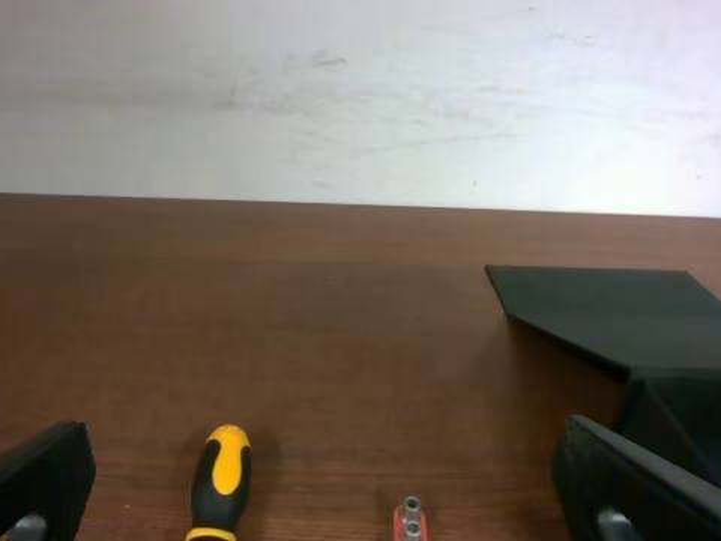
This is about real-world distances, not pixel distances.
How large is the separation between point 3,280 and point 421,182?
466mm

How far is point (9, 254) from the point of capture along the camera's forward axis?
1.565 feet

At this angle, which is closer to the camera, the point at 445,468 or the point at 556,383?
the point at 445,468

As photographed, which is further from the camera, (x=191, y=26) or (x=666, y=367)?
(x=191, y=26)

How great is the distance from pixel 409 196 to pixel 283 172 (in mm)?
162

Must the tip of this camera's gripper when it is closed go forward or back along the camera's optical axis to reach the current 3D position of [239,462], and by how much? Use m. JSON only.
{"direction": "forward", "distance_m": 0.159}

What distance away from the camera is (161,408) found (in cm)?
31.8

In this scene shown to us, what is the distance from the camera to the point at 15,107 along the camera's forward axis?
1.832ft

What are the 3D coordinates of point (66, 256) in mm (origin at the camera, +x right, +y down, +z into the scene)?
(-303, -15, 480)

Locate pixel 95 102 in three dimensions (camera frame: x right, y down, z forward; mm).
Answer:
(-316, -200, 558)

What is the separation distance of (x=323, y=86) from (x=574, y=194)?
33.8 cm

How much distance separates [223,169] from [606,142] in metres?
0.463

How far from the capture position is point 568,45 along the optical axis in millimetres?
542

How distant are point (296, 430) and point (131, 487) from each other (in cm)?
10.1

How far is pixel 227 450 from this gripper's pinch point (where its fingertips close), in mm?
184

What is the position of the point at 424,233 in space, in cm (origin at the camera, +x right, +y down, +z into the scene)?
(7.1, -4.2, 56.4)

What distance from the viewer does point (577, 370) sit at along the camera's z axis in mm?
379

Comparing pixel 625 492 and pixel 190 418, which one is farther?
pixel 190 418

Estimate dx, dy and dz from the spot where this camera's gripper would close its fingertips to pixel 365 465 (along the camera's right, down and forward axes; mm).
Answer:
(10, 82, 197)

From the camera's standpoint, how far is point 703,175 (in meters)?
0.619

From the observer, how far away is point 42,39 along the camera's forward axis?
52.4 centimetres

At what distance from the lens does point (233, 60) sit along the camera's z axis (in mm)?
540

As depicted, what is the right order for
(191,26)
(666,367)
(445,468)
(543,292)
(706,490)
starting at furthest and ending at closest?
(191,26) > (543,292) > (445,468) > (666,367) > (706,490)

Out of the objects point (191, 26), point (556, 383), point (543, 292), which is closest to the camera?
point (556, 383)

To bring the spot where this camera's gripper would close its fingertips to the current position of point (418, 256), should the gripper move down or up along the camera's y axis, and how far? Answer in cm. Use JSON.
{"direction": "up", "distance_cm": 4.9}

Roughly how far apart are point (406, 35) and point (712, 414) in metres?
0.446

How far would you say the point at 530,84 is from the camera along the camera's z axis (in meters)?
0.561
